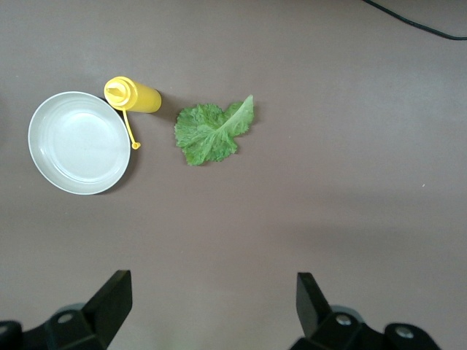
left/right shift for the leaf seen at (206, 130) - left: 3.9 centimetres
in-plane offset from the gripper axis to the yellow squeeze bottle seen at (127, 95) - left: 14.0 centimetres, then up: 14.6 centimetres
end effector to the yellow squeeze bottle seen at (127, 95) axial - 25.3 centimetres
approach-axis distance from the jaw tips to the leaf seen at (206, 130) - 38.0 centimetres
